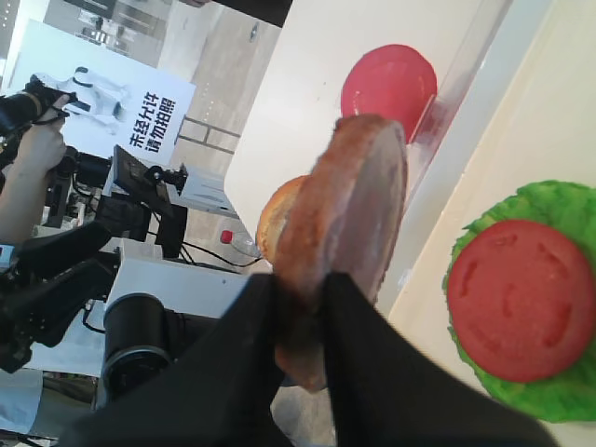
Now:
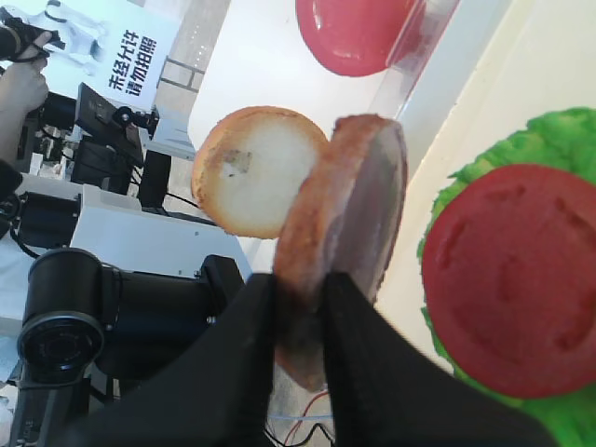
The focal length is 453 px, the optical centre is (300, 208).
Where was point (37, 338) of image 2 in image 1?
[120, 370]
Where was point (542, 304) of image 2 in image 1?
[533, 317]
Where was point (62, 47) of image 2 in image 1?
[88, 109]
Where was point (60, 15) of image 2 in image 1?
[87, 80]
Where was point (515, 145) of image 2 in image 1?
[509, 206]
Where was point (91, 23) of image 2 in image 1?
[115, 87]
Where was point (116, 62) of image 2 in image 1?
[137, 122]
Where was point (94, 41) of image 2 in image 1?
[117, 103]
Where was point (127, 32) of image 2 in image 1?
[147, 94]
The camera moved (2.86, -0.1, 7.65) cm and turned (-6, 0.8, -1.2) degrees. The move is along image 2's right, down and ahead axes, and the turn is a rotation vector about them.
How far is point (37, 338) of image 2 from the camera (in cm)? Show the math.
In image 1: (120, 370)
Lens distortion: small
Corrected for the turn = (120, 370) rotated by (6, -0.8, 1.2) degrees = (115, 315)
Parallax in x = 115 - 37 = 78 px
Pixels from centre = 115 - 300 = -185 px
Depth = (focal length · move right - pixels from centre · move ahead) / parallax = (453 · 2.86 - (-185) · 7.65) / 78 = (1295.58 - (-1415.25)) / 78 = 2710.83 / 78 = 34.8 cm
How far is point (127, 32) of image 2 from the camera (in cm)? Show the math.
In image 1: (147, 94)
Lens distortion: small
Corrected for the turn = (147, 94) rotated by (6, -0.8, 1.2) degrees = (138, 38)
Parallax in x = 138 - 127 = 11 px
Pixels from centre = 138 - 300 = -162 px
Depth = (focal length · move right - pixels from centre · move ahead) / parallax = (453 · 2.86 - (-162) · 7.65) / 11 = (1295.58 - (-1239.3)) / 11 = 2534.88 / 11 = 230.4 cm
